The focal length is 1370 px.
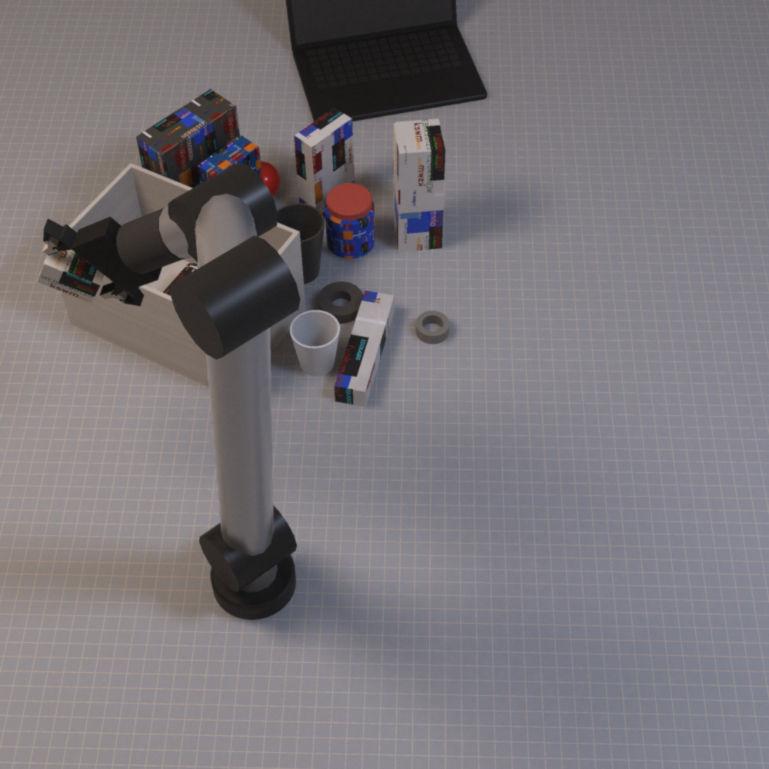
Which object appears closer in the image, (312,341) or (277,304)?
(277,304)

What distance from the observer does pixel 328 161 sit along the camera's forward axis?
2.15 meters

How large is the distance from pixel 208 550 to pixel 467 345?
0.56 m

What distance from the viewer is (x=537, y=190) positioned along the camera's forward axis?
7.437 feet

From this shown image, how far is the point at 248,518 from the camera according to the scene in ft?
5.27

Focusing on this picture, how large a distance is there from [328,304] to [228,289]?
832 millimetres

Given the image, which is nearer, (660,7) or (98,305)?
(98,305)

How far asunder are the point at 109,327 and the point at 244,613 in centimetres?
52.4

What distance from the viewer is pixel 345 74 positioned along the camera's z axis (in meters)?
2.44

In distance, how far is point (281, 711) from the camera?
1.70 metres

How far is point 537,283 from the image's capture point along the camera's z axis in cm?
213.8

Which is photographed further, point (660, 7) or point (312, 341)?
point (660, 7)

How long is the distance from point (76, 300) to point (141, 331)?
4.65 inches

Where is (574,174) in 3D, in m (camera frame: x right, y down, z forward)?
(0.319, -0.351, 2.289)

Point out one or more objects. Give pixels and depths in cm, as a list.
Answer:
- box (324, 158): 213.4 cm
- laptop (381, 56): 246.5 cm

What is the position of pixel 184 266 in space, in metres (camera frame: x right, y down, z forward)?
(-0.316, -0.187, 2.162)

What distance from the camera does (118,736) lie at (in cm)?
167.8

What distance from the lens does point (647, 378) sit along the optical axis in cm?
201.8
